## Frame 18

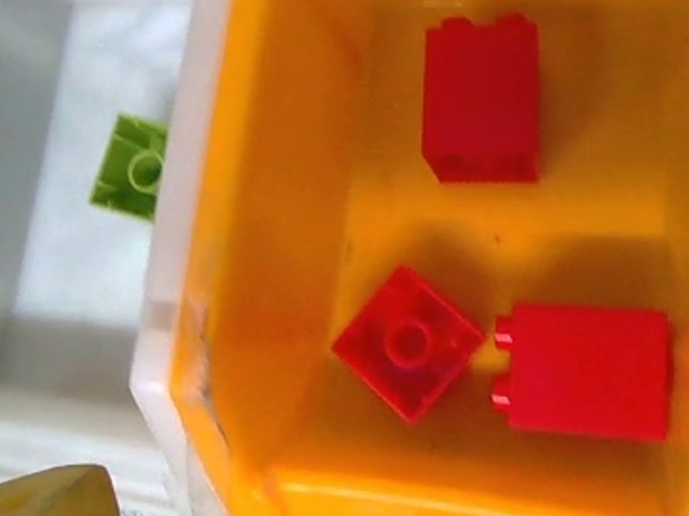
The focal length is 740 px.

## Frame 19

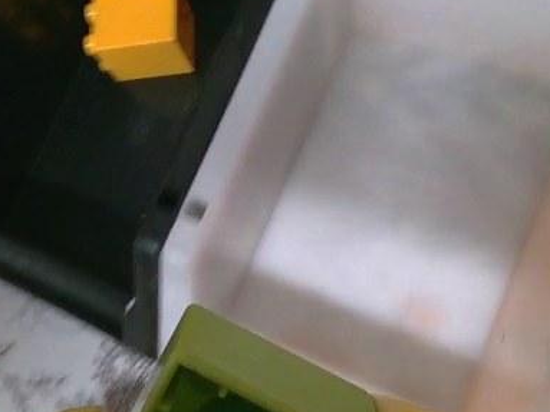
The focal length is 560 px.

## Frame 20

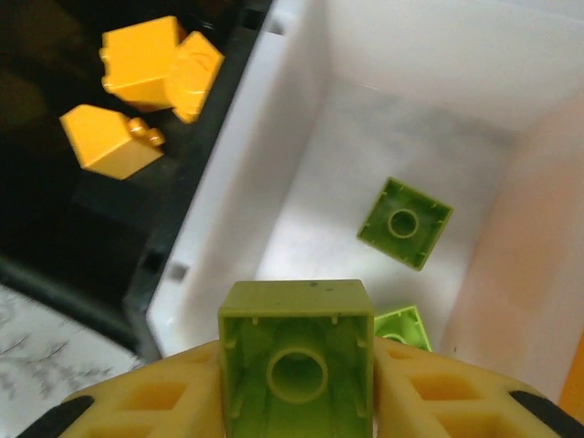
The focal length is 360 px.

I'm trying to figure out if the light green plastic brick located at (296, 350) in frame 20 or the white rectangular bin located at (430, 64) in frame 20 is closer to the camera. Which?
light green plastic brick
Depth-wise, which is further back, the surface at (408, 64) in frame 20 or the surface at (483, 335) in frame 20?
surface at (408, 64) in frame 20
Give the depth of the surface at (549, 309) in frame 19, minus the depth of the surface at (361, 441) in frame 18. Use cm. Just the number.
-4.8
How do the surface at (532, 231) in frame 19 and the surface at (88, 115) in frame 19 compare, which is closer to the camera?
surface at (532, 231) in frame 19
